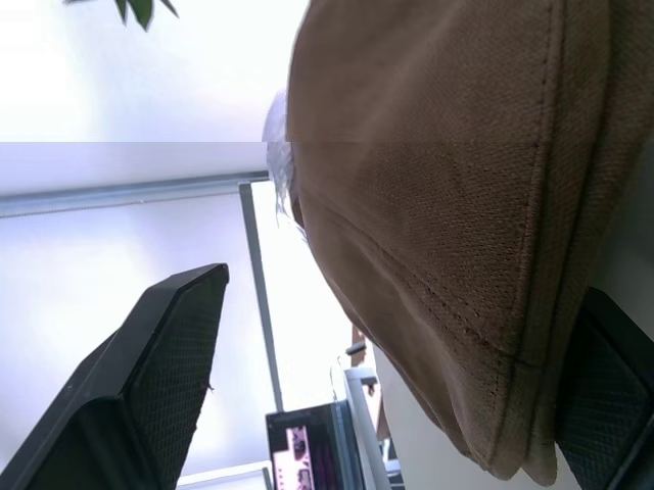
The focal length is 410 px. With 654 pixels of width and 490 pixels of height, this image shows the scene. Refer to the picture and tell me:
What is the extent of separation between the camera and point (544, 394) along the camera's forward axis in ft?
0.231

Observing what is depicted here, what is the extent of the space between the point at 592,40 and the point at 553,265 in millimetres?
31

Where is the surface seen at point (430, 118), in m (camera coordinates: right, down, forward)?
(0.018, -0.023, 0.071)

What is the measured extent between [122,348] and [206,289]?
26 mm

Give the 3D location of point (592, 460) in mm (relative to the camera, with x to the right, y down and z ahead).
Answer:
(46, 37, 69)

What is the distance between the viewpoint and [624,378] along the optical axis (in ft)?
0.203

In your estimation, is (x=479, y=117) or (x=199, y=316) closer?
(x=479, y=117)

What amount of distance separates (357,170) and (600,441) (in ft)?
0.230

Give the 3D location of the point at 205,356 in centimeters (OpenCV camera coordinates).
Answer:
(-2.6, 2.4, 8.7)

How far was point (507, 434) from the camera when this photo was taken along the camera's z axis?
7.7cm

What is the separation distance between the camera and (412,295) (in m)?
0.082

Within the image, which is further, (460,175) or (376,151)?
(376,151)

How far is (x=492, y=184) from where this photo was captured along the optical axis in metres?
0.061

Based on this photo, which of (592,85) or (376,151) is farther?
(376,151)

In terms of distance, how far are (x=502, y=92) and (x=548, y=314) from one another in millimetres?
35

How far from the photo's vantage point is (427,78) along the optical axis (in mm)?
72

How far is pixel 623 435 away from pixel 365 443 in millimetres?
878

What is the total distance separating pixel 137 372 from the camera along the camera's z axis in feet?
0.201

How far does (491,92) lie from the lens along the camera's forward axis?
0.061 metres

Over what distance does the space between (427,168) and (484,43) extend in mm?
21

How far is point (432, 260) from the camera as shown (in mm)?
74
